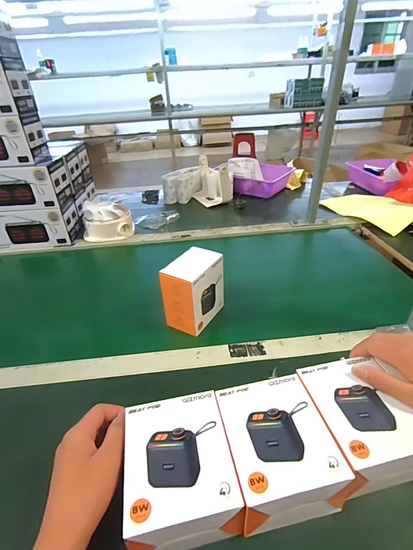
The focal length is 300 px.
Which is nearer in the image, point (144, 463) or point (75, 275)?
point (144, 463)

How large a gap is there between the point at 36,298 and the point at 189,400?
26.74 inches

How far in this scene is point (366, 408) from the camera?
0.304 m

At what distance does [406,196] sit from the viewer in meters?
0.887

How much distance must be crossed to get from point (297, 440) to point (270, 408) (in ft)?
0.129

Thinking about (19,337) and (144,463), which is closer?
(144,463)

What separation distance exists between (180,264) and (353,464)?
0.333 metres

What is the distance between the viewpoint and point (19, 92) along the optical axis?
0.632 metres

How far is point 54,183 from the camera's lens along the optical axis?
0.701m

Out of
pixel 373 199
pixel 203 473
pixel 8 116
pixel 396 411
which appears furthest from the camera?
pixel 373 199

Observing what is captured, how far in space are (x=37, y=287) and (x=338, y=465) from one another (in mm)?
819

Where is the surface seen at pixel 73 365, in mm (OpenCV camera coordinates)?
(-201, 136, 448)

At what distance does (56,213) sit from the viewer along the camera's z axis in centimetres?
73.7

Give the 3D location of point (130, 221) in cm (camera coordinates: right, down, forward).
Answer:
(-20.8, -14.6, 81.6)

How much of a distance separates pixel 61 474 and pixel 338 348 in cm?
38.4

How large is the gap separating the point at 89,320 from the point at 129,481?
669 mm

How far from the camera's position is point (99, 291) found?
862mm

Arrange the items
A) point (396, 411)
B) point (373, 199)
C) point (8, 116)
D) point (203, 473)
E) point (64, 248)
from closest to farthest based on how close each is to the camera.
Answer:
point (203, 473) → point (396, 411) → point (8, 116) → point (64, 248) → point (373, 199)

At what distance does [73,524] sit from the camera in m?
0.241

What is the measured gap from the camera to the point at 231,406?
31.4 cm

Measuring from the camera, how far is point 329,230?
0.825m

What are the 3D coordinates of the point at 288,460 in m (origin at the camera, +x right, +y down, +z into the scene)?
(0.073, 0.167, 0.267)
